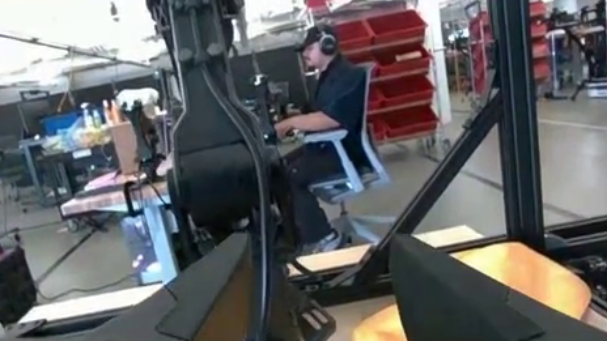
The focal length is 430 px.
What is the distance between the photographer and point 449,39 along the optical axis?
4.902 m

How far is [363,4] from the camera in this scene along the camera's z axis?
186.84 inches

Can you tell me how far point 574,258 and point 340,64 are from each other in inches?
68.21

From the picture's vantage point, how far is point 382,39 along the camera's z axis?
14.733ft

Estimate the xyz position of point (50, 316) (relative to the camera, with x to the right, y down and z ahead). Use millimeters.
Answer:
(-387, 224, 616)

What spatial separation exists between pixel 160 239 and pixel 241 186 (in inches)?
79.52

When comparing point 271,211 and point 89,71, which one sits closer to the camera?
point 271,211

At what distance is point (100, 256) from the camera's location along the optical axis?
10.500 ft

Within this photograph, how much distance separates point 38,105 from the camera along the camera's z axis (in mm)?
4307

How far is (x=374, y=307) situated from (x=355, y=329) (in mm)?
83

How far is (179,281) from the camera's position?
74 millimetres

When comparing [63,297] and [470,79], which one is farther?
[470,79]

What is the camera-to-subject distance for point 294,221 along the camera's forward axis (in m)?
0.289

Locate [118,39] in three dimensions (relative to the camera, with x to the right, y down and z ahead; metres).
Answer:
(-2.018, -1.423, 4.504)

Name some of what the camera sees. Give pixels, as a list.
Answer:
- table (348, 323)

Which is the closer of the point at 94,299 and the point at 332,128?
the point at 94,299

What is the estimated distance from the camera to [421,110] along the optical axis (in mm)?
4743

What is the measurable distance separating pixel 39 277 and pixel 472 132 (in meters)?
3.359
